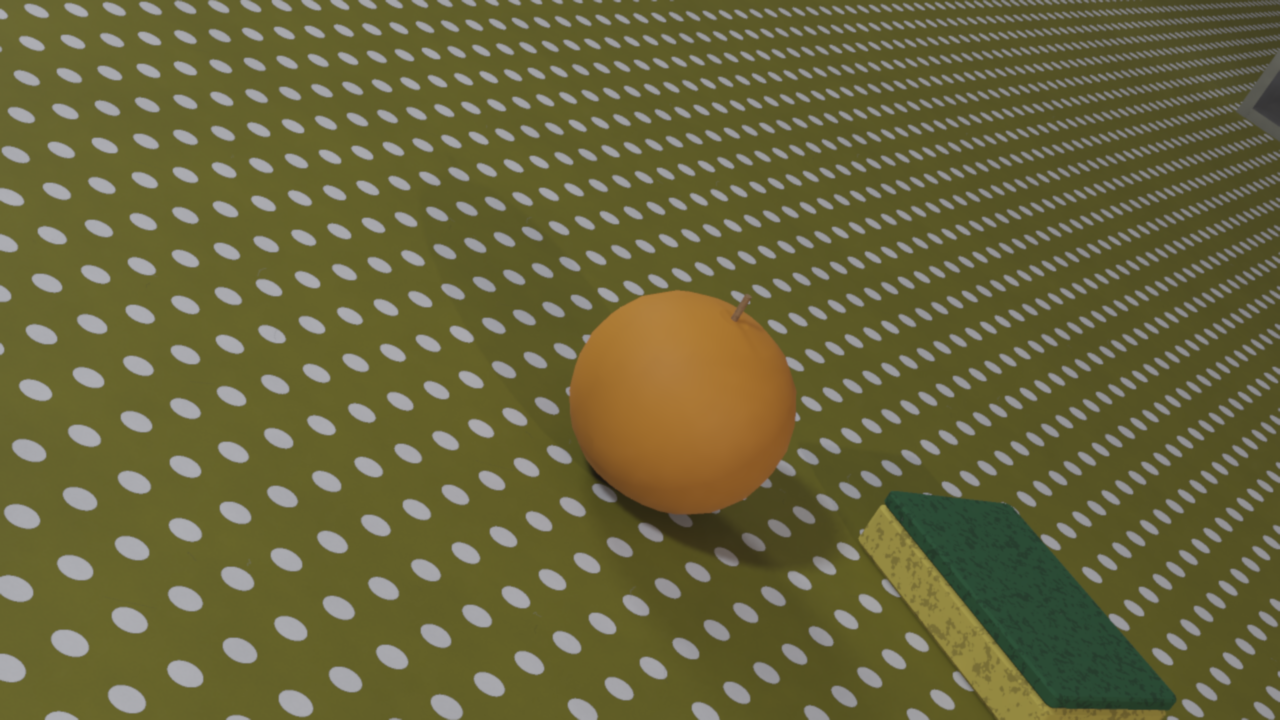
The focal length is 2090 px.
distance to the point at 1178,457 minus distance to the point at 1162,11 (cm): -104.5
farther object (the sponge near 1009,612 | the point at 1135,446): point at 1135,446
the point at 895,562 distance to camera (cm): 77.4
